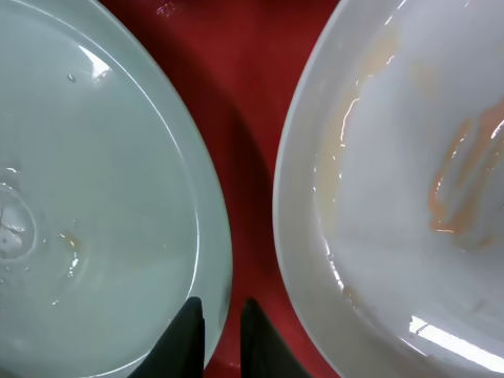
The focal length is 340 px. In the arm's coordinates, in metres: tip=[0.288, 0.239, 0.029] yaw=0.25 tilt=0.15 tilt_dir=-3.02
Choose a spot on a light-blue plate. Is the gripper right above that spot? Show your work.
Light-blue plate: at (46, 158)
Where the gripper would land: (233, 258)
Error right in the picture ≈ -0.063 m
Error up in the picture ≈ 0.034 m
Picture right, in the arm's axes = (cos(yaw), sin(yaw)) = (cos(0.25), sin(0.25)) = (0.969, 0.247)
Picture up, in the arm's axes = (-sin(yaw), cos(yaw)) = (-0.247, 0.969)
Move = error right × picture right + error up × picture up = -0.063 × (0.969, 0.247) + 0.034 × (-0.247, 0.969) = (-0.069, 0.017) m
Goal = tip + move = (0.288, 0.239) + (-0.069, 0.017) = (0.219, 0.256) m
Distance to move = √((-0.069)² + 0.017²) = 0.071 m
Lined up (within 0.02 m)? 0.071 ≥ 0.02, so no
